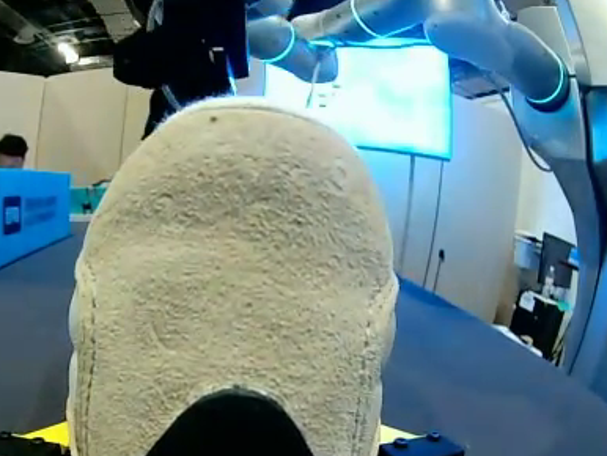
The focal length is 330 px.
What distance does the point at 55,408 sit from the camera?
0.365 feet

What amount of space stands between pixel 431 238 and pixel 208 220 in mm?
2566

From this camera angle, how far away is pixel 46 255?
1.317ft

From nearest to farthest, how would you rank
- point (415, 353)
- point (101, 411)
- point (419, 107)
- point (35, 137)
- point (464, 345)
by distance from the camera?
1. point (101, 411)
2. point (415, 353)
3. point (464, 345)
4. point (419, 107)
5. point (35, 137)

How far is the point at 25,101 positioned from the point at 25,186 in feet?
8.152

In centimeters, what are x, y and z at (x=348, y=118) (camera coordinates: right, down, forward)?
(26.0, -58.7, 171.9)

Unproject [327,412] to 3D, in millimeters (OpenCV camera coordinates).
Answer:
(7, 37, 61)

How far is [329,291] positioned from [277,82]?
2.009 m

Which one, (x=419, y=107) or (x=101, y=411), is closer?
(x=101, y=411)

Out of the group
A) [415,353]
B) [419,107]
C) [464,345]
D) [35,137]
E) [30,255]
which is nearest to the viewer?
[415,353]

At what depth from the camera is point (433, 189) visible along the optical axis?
2.392 metres

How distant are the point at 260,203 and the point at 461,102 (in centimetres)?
284.4

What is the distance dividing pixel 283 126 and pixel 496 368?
290 mm

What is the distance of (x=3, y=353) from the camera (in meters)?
0.139

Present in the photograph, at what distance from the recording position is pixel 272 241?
0.211ft

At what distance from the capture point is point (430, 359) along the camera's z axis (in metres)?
0.251

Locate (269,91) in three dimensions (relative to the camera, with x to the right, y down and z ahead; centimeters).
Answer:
(-16.3, -83.3, 190.8)

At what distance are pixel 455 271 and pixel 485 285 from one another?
0.357 m

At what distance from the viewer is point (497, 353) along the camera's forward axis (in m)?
0.285

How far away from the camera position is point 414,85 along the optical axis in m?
1.559

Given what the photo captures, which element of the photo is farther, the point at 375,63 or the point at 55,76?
the point at 55,76

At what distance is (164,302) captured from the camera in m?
0.056

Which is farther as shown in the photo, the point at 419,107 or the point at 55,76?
the point at 55,76
